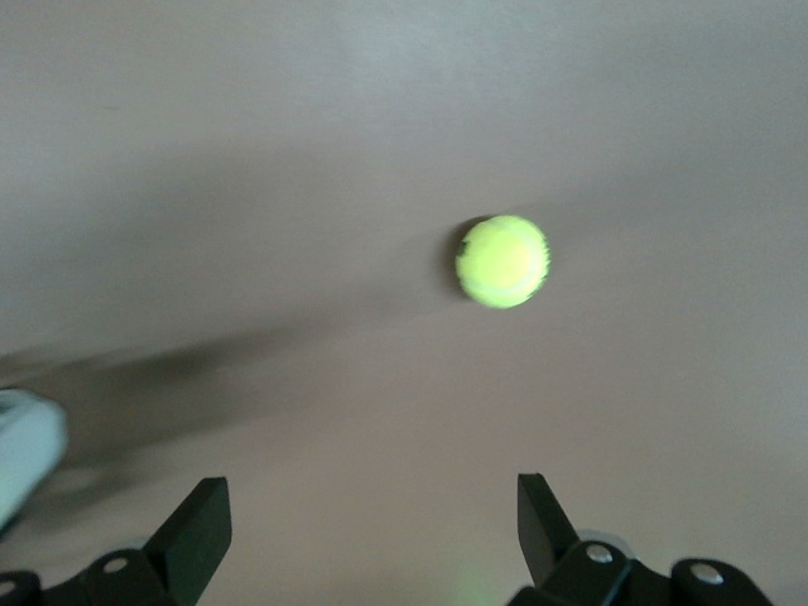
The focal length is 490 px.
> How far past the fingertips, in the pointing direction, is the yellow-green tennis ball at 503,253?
Estimated 17.7 cm.
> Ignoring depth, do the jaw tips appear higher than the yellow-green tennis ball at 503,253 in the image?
No.
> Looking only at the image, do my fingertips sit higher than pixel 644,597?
Yes.
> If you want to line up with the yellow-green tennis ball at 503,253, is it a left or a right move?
Right, I think.
